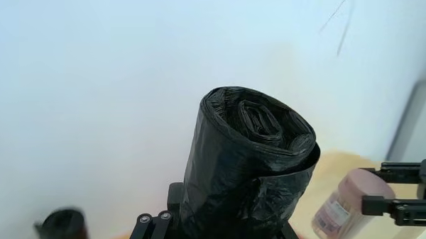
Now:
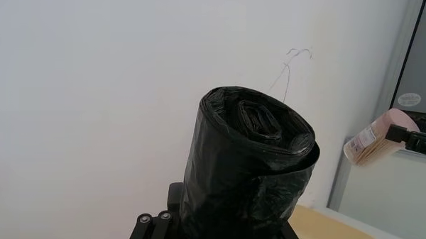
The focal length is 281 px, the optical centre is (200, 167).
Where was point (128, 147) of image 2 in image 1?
[172, 84]
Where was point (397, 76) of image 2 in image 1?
out of view
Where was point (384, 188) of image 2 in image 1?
out of view
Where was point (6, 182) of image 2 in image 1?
[61, 113]
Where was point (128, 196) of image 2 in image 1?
[173, 135]
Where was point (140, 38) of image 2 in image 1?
out of view
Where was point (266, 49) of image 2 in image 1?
out of view
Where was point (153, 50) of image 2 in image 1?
out of view
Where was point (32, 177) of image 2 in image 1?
[83, 110]
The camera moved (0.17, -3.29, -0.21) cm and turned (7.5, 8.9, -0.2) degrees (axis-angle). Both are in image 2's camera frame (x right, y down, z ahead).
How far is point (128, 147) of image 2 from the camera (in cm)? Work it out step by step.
In image 1: (172, 84)
Lens distortion: small
Without the rotation = (172, 84) rotated by (-7.5, -8.9, 0.2) degrees = (129, 121)
Parallax in y = 121 - 147 = -26 px
Pixels from centre = 121 - 167 = -46 px
Depth = (focal length * move down - pixels from centre * move ahead) / parallax = (281 * (-3.29) - (-46) * (-0.21)) / (-26) = (-924.49 - 9.66) / (-26) = -934.15 / (-26) = 35.9 cm
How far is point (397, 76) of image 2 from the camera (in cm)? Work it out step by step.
In image 1: out of view, so can't triangulate
Estimated depth: about 116.0 cm
